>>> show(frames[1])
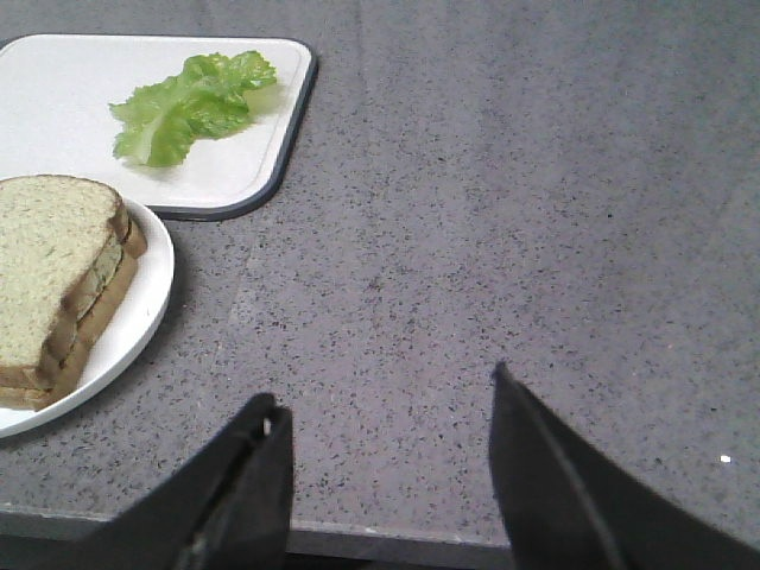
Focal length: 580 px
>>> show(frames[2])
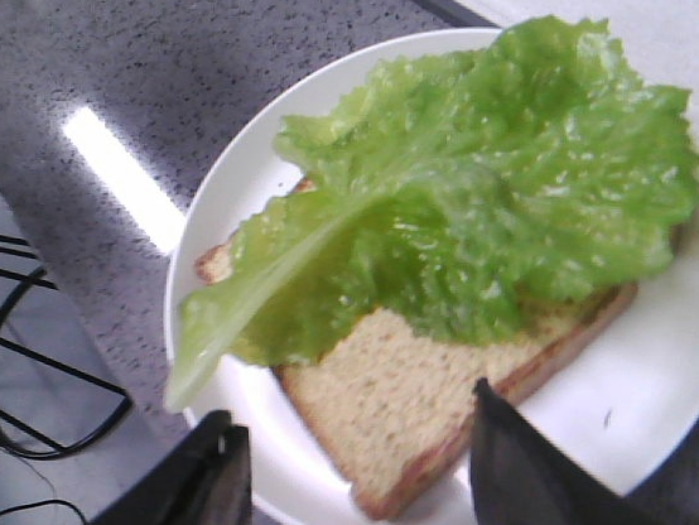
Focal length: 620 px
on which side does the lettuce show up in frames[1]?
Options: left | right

left

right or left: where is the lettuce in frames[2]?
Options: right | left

right

